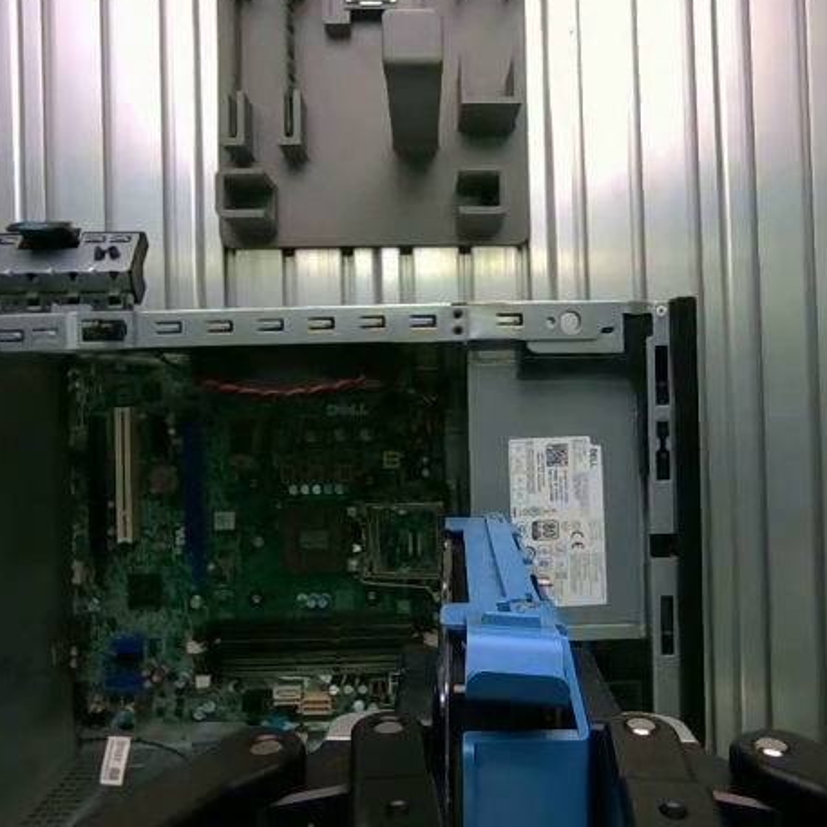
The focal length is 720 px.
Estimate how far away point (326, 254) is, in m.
0.483
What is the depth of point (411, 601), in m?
0.463
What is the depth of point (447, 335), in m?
0.312
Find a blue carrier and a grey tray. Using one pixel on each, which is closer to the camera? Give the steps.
Blue carrier: pixel (498, 594), depth ≈ 16.6 cm
Grey tray: pixel (370, 105), depth ≈ 47.7 cm
Compare the depths: 16.6 < 47.7
Answer: blue carrier
